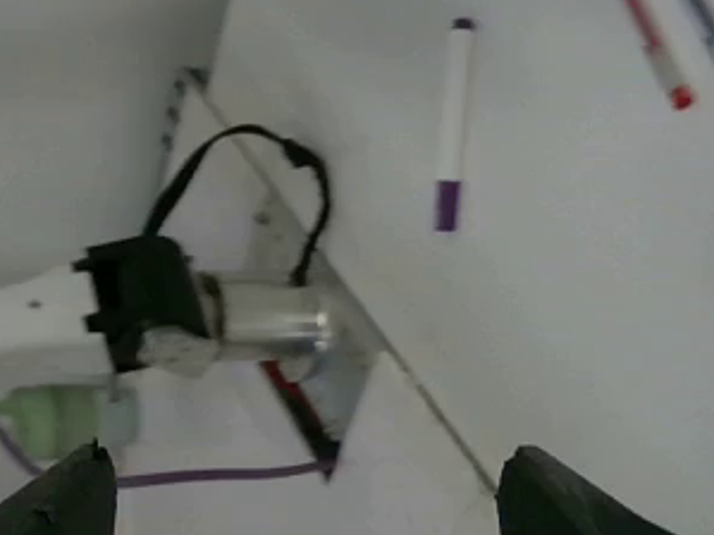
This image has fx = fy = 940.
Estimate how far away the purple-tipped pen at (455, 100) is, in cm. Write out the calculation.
Real span ≈ 12.2 cm
Opposite edges: (445, 230), (462, 18)
Span in pixels = sqrt((462 - 445)^2 + (230 - 18)^2) = 213 px
Depth = focal length * real span / span in pixels = 940 * 12.2 / 213 = 53.8 cm
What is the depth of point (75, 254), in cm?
102.3
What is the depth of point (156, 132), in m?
0.973
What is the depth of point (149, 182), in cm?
100.7
